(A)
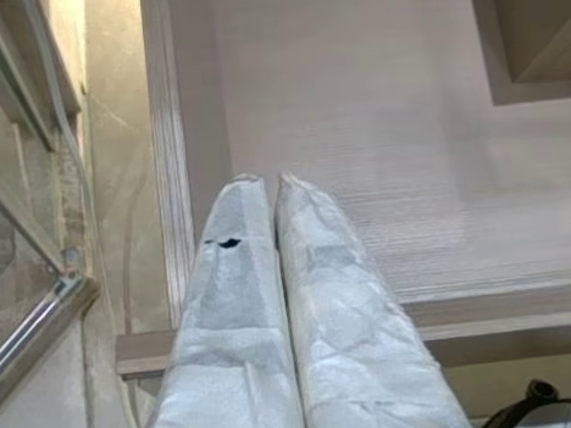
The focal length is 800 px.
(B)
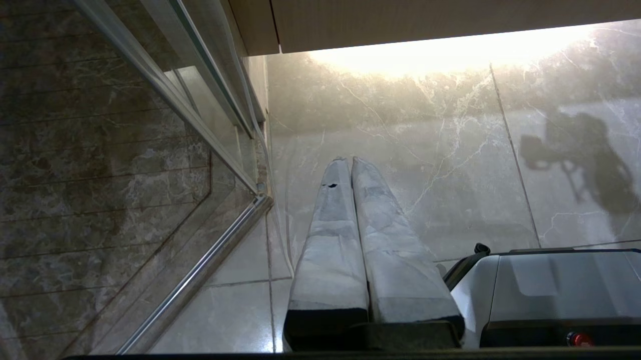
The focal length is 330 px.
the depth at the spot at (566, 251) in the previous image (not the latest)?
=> roughly 54.9 cm
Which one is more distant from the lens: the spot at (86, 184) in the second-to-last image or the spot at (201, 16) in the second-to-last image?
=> the spot at (86, 184) in the second-to-last image
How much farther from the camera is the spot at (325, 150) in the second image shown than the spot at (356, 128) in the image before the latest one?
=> 16.9 cm
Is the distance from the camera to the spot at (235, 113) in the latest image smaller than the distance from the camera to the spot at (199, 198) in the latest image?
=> yes
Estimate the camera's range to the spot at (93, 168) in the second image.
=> roughly 67.6 cm
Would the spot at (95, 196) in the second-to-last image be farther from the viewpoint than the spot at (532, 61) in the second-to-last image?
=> yes
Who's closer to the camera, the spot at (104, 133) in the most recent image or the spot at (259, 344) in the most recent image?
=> the spot at (259, 344) in the most recent image
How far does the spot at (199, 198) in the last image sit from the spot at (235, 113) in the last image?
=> roughly 20.9 cm
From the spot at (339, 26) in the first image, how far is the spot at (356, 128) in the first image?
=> roughly 7.9 cm
